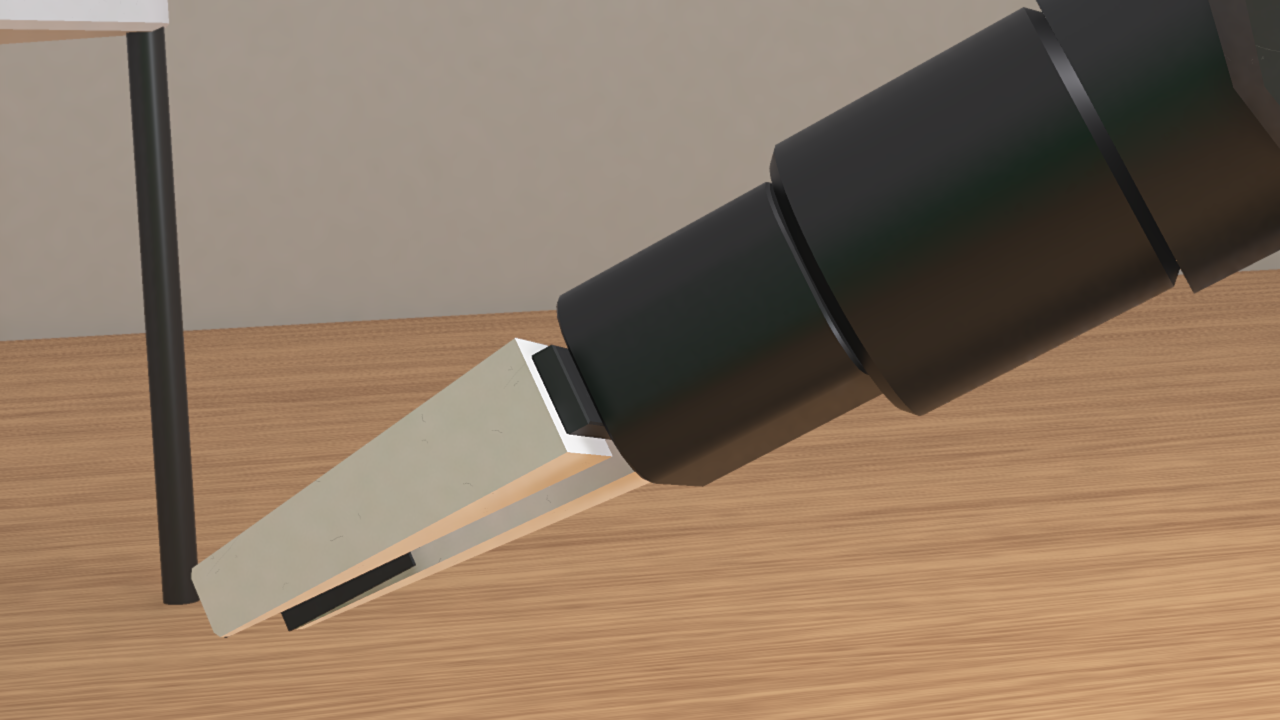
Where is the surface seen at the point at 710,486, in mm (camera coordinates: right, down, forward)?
(67, 121, 2005)

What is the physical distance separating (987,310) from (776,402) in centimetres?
4.9

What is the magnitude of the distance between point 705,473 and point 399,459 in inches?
2.82

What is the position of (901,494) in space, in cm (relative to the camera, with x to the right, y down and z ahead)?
(24.0, 12.4, 192.9)

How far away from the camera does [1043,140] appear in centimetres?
43.2

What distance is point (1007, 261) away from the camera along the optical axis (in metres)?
0.437

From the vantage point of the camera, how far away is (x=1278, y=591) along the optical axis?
1508mm

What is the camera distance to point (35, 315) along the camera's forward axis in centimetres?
364.9

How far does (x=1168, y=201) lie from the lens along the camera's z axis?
16.84 inches

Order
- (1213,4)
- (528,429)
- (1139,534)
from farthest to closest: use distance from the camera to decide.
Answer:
(1139,534) → (528,429) → (1213,4)

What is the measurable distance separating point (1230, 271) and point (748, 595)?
3.681ft

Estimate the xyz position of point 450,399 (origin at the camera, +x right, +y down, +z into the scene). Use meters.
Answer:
(-0.041, 0.009, 0.460)

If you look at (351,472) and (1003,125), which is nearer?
(1003,125)

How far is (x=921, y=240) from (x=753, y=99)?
11.380 ft

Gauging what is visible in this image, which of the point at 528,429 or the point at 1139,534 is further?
the point at 1139,534

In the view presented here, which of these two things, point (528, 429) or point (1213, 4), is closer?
point (1213, 4)

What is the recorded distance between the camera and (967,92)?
44.2cm

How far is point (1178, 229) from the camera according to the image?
1.417 ft

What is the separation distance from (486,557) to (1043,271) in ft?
4.308

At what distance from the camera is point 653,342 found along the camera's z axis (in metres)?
0.454

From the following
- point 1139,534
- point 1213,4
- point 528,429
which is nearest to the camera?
point 1213,4

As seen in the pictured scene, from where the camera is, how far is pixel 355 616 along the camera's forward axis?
1.535 metres

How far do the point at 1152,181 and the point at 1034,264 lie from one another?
2.9 cm
